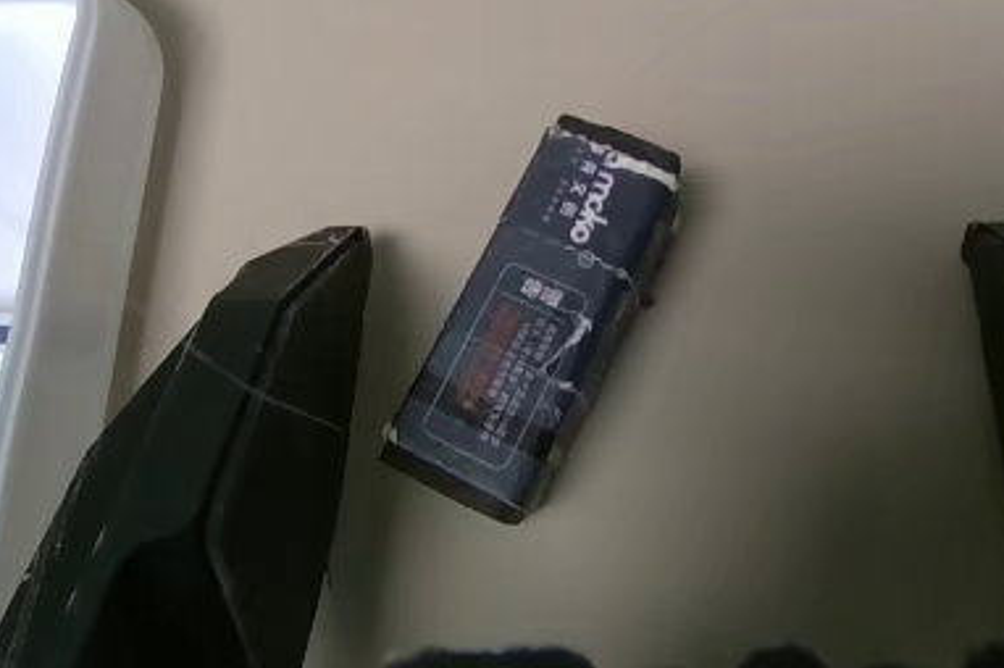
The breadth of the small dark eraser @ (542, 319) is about 1.7 centimeters.
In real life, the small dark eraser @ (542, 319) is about 4.2 centimeters long.
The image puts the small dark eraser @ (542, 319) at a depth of 10.5 centimeters.
